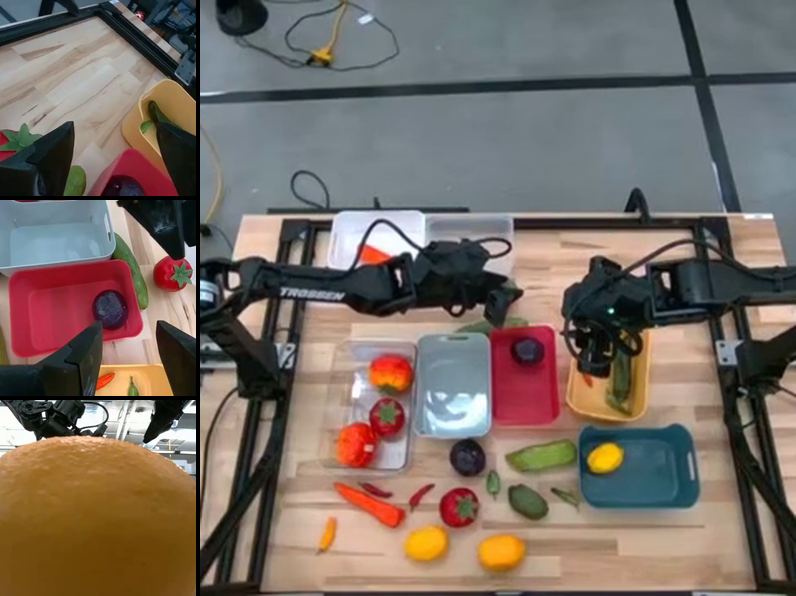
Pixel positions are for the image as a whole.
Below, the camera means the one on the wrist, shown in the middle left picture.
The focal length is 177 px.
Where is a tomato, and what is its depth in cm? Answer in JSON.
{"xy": [171, 272], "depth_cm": 30.4}
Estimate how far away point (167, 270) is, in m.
0.31
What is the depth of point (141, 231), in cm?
39.3
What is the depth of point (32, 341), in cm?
29.7
